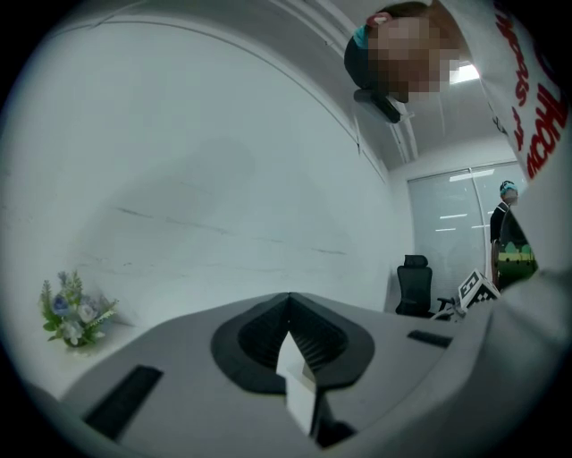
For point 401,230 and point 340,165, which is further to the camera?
point 401,230

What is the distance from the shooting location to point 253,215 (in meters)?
0.44

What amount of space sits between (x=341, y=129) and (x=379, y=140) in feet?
5.92

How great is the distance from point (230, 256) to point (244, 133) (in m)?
0.44

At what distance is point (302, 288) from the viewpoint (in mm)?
546

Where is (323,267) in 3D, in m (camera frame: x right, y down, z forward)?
(0.184, 0.197, 0.639)

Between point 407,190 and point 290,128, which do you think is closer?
point 290,128

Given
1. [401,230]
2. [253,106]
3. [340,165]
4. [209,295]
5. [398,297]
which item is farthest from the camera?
[401,230]

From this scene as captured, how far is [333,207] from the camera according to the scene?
0.73 meters

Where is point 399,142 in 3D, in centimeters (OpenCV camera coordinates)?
(165.2, -124.8, 142.6)

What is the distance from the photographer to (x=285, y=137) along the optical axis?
54.5 centimetres

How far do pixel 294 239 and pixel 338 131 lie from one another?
928 mm

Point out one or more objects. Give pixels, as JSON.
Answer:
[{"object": "white strip", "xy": [297, 380]}]

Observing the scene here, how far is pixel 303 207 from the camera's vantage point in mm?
579

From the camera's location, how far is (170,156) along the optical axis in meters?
0.28

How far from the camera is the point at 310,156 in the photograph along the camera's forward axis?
64.0 cm

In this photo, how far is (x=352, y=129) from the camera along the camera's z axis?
1.16 metres

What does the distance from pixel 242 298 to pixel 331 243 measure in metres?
0.50
